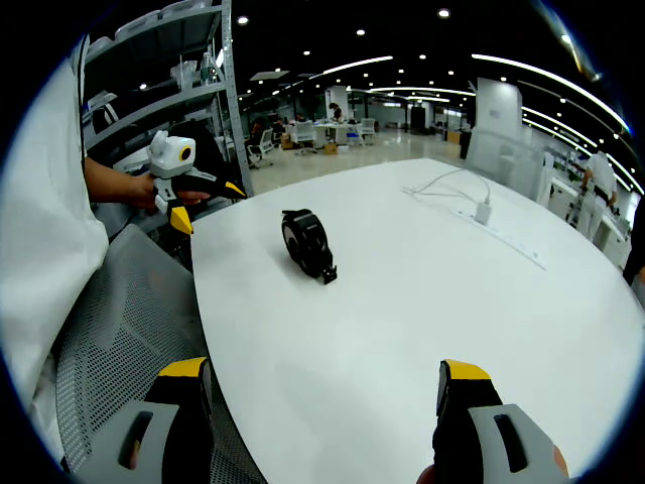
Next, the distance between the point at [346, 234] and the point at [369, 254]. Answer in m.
0.074 meters
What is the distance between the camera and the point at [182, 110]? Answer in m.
0.837 meters
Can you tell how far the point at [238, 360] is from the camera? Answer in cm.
21.4 centimeters
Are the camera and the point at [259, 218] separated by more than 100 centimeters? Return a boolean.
false
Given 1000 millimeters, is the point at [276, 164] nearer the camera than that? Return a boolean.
false
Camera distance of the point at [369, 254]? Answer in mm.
351 millimeters
